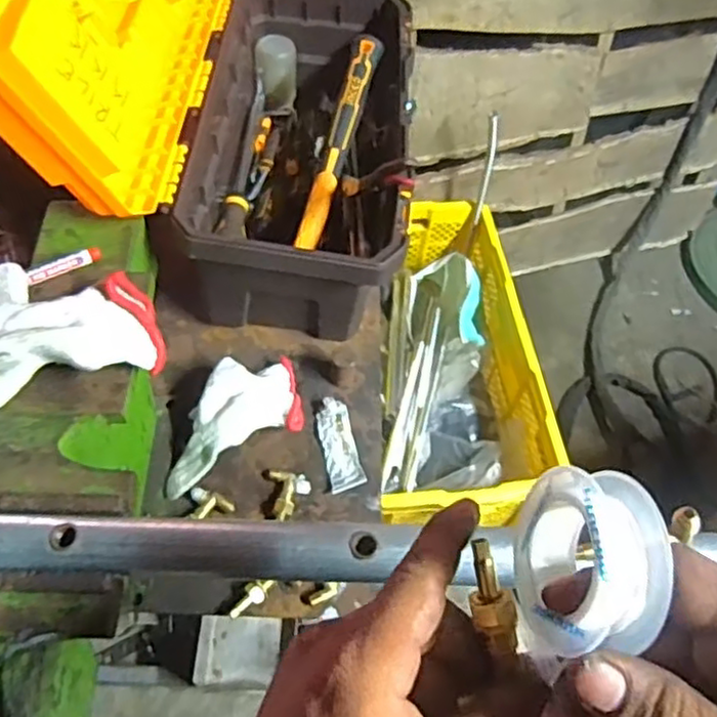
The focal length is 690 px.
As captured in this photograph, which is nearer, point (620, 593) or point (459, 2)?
point (620, 593)

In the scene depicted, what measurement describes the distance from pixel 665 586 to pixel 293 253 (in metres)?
0.44

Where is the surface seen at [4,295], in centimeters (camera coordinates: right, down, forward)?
(-26.9, -4.8, 51.7)

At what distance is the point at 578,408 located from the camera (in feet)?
5.36

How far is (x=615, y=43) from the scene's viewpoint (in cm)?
136.5

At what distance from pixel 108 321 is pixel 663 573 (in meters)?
0.40

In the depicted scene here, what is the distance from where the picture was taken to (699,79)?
4.855 ft

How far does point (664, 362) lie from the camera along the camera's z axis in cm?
174.1

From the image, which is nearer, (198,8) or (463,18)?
(198,8)

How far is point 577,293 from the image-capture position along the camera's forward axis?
5.914ft

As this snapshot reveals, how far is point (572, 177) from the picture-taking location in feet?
5.30

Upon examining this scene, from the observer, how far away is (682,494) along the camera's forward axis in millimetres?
1464

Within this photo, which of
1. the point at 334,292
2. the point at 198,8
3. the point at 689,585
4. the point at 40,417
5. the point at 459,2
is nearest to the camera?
the point at 689,585

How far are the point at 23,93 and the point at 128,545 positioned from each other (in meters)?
0.34

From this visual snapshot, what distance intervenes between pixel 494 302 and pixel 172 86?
88.6 centimetres

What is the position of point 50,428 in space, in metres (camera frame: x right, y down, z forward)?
(-0.194, 0.044, 0.433)

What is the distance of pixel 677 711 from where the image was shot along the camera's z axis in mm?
214

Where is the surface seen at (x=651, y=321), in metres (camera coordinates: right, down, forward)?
(0.748, -0.098, 1.798)

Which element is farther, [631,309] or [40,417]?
[631,309]

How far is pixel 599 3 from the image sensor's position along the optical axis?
4.205 feet

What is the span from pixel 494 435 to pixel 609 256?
2.472 ft

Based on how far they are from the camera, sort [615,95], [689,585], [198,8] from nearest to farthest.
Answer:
[689,585], [198,8], [615,95]
